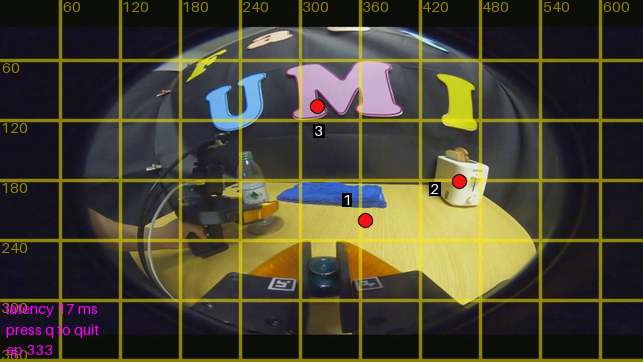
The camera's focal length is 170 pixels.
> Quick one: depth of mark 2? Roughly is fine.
361 millimetres.
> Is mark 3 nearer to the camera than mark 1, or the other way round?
Mark 1.
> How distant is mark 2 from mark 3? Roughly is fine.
562 millimetres.
